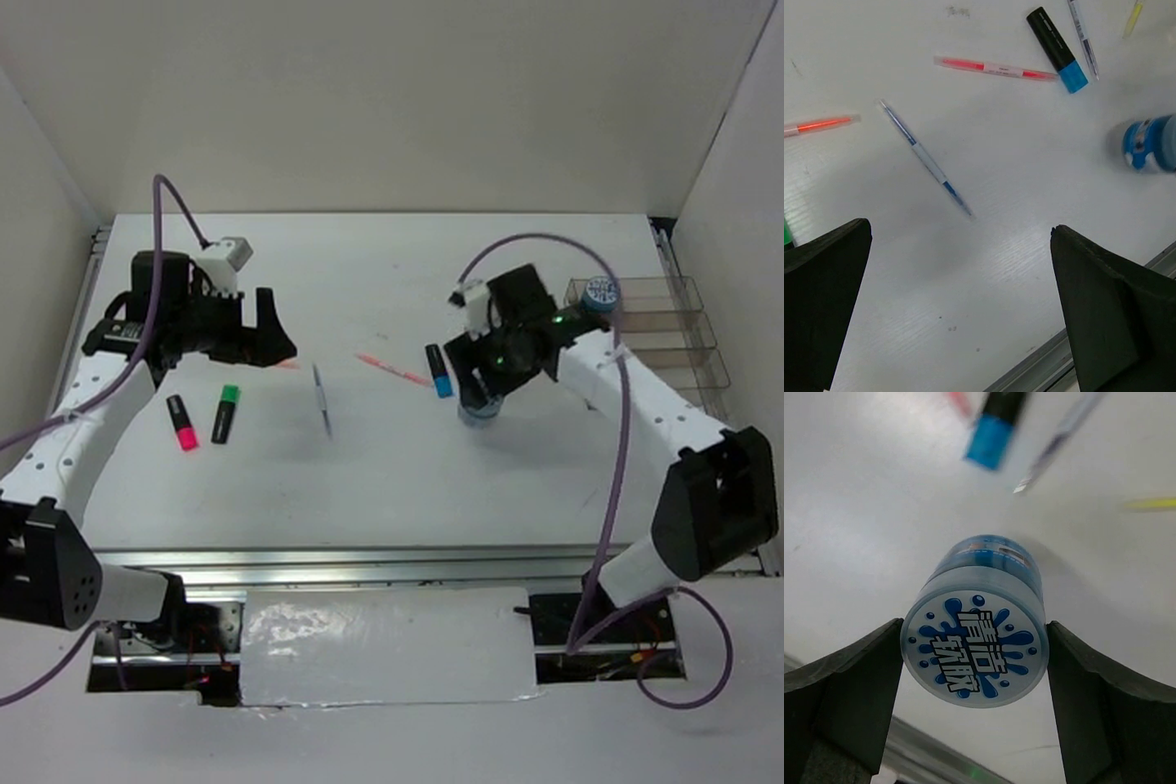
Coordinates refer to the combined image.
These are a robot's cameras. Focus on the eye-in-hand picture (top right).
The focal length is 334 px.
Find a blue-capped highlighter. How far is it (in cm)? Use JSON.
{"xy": [1056, 38], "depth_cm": 38.4}
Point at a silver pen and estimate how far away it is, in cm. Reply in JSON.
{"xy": [925, 159], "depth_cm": 33.6}
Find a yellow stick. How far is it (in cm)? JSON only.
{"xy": [1137, 9], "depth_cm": 44.9}
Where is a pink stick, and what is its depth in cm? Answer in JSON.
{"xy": [996, 69], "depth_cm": 36.6}
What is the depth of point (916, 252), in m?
0.336
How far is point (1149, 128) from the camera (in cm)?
36.0
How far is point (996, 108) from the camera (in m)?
0.370
